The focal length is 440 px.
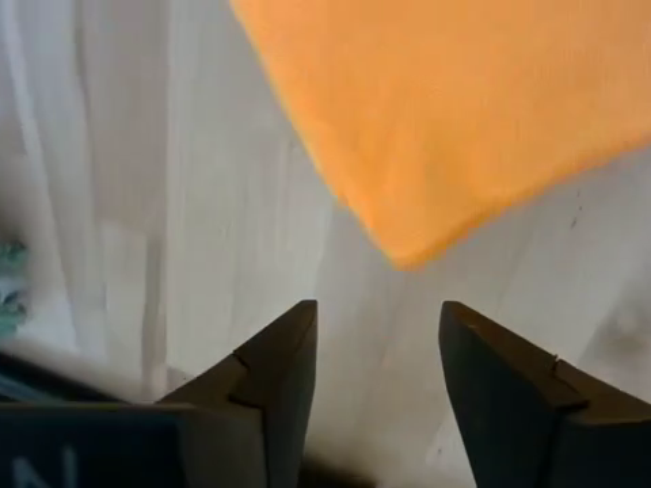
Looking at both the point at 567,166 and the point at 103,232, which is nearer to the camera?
the point at 567,166

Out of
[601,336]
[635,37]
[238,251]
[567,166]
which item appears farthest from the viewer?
[238,251]

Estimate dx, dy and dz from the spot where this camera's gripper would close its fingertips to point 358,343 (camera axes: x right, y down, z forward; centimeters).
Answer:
(0.6, 3.9, 15.0)

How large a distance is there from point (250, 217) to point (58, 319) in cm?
19.5

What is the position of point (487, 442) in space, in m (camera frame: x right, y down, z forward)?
(0.029, 0.036, 0.077)

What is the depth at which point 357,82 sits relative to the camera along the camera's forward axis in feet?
0.59

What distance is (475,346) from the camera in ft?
0.26

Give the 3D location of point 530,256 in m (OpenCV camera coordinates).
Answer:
(0.097, 0.006, 0.203)

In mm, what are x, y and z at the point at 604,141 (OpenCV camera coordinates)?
(108, -39, 165)

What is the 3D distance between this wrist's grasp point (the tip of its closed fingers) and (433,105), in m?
0.10

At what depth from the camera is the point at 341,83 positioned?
184 millimetres

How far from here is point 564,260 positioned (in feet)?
0.65

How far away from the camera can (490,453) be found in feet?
0.25

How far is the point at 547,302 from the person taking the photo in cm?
21.1

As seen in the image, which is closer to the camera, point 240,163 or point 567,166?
point 567,166

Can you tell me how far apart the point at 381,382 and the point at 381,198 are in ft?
0.42

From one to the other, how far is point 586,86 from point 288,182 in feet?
0.44

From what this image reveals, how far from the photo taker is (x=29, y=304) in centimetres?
33.2

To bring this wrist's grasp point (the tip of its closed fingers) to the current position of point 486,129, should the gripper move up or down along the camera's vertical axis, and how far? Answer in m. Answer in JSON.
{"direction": "up", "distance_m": 0.066}

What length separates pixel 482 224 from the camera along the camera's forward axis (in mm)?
200

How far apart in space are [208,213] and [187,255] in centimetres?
3.5

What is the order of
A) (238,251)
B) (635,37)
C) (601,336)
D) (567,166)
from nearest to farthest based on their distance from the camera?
(635,37) → (567,166) → (601,336) → (238,251)

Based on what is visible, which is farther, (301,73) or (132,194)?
(132,194)

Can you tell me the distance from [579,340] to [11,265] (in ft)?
1.17

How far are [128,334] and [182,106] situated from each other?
0.18 meters

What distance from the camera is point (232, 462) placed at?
0.132ft

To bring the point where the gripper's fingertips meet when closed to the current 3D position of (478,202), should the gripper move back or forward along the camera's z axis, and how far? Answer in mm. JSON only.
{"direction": "forward", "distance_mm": 78}
